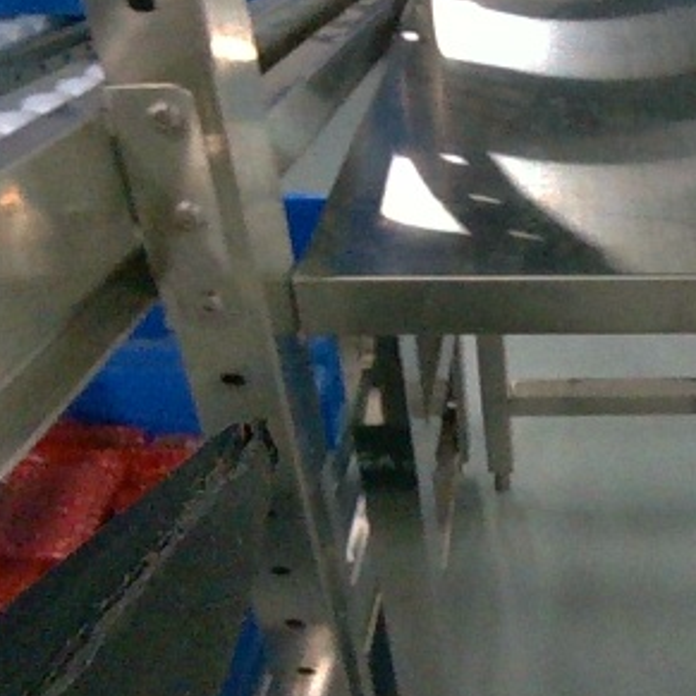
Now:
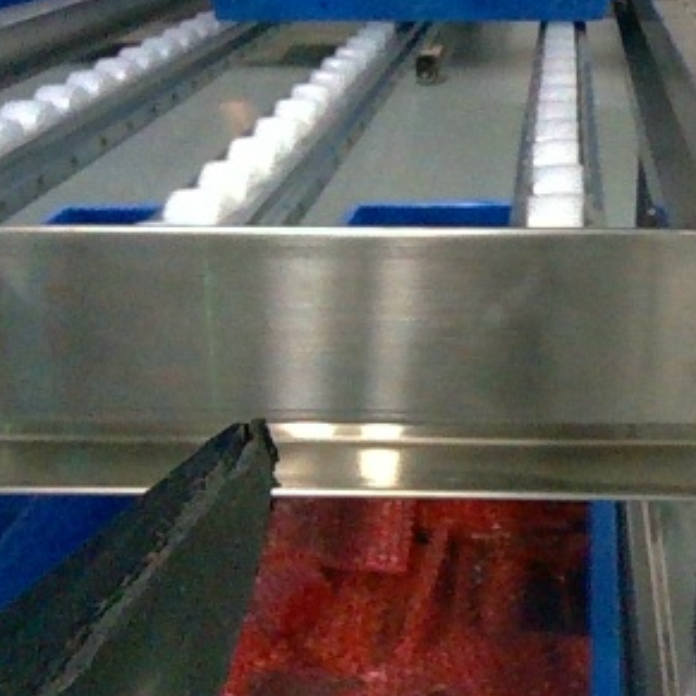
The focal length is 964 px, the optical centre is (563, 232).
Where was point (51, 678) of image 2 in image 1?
on the gripper
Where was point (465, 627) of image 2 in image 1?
hidden
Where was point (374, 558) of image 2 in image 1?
[52, 547]
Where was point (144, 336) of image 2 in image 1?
out of view
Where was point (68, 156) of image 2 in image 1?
out of view
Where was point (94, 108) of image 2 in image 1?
out of view
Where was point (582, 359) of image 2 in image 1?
out of view
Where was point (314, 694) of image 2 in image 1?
out of view
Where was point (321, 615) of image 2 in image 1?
out of view
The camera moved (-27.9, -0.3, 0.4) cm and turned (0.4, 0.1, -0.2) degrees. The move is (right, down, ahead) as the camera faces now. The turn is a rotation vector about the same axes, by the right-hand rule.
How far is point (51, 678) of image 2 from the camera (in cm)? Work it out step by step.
Match in image 1: it moves with the camera, so can't triangulate
Estimated depth ≈ 6.4 cm
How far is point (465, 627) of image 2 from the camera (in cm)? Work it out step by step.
Match in image 1: hidden, so can't triangulate
Estimated depth ≈ 76.4 cm
